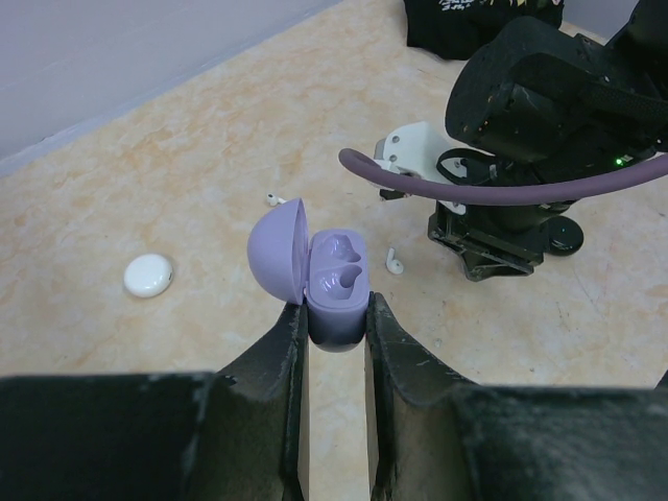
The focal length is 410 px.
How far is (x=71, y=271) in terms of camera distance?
17.79 inches

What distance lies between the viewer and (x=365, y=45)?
662mm

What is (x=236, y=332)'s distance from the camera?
40.9 cm

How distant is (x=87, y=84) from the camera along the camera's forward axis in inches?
21.67

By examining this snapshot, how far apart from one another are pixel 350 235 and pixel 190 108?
534 millimetres

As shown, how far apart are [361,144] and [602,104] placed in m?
0.354

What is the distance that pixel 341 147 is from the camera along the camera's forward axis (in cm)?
54.0

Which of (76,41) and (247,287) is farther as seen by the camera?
(76,41)

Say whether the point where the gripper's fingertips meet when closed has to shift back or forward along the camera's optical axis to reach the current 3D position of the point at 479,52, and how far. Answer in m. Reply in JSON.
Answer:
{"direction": "forward", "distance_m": 0.085}

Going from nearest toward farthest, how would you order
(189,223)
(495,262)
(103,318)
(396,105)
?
(495,262), (103,318), (189,223), (396,105)

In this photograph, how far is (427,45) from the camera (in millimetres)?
640

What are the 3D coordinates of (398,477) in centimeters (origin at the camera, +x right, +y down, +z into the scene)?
(1.1, 4.0, 7.2)

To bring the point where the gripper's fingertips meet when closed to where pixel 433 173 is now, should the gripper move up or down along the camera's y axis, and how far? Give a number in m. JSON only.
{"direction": "up", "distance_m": 0.075}

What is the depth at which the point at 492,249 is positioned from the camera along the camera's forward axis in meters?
0.331

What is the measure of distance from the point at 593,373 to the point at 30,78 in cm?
71.6

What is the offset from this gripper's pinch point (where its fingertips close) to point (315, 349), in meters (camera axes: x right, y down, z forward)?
(-0.024, 0.076, 0.249)

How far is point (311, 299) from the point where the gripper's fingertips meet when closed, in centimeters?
2.6

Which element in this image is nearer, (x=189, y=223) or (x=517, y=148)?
(x=517, y=148)

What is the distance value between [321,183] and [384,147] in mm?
202

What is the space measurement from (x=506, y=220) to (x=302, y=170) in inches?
11.33

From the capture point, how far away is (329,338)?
12.7 cm

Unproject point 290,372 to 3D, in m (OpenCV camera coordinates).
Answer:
(-0.011, 0.026, 0.089)

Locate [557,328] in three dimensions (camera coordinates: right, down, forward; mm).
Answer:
(217, 76, 401)

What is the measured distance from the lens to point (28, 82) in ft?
1.658

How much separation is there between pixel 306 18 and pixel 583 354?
0.670 m

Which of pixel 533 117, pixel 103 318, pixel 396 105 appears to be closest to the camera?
pixel 533 117

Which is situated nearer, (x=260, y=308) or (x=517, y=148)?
(x=517, y=148)
